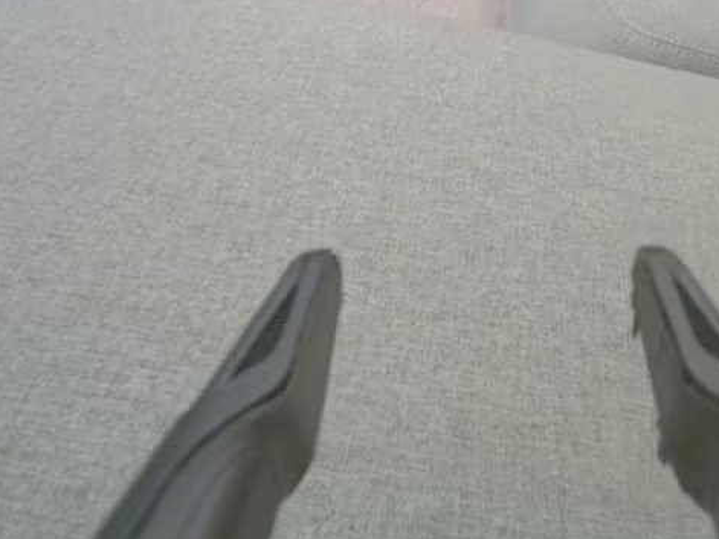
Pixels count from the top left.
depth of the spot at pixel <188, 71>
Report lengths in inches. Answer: around 12.8 in
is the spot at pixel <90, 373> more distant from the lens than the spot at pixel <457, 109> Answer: no
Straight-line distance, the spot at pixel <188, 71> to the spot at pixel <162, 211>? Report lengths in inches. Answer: around 3.8 in
